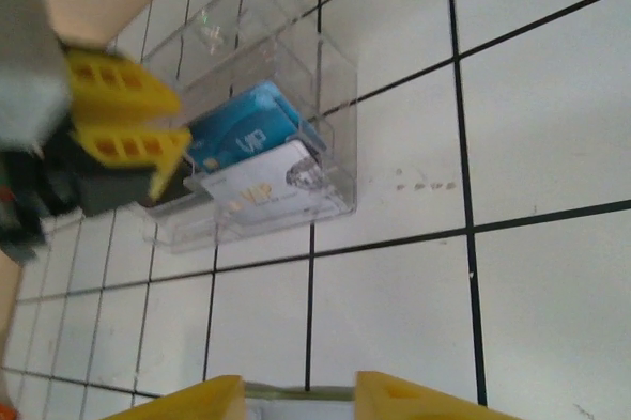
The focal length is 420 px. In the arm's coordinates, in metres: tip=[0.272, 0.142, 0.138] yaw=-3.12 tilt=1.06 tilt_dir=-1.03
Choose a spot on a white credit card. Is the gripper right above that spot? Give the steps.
White credit card: at (282, 182)
Spot straight below the gripper: (495, 402)
Offset right in the picture ≈ -0.087 m
Offset up in the picture ≈ 0.129 m
Picture right, in the arm's axes = (cos(yaw), sin(yaw)) = (cos(-3.12), sin(-3.12)) = (-1.000, -0.022)
Picture up, in the arm's axes = (-sin(yaw), cos(yaw)) = (0.022, -1.000)
Move = offset right * picture right + offset up * picture up = -0.087 * (-1.000, -0.022) + 0.129 * (0.022, -1.000) = (0.090, -0.127) m
Goal = tip + move = (0.272, 0.142) + (0.090, -0.127) = (0.362, 0.015) m
Distance to move = sqrt(0.090^2 + (-0.127)^2) = 0.156 m
Lined up (within 0.02 m)? 0.156 >= 0.02, so no
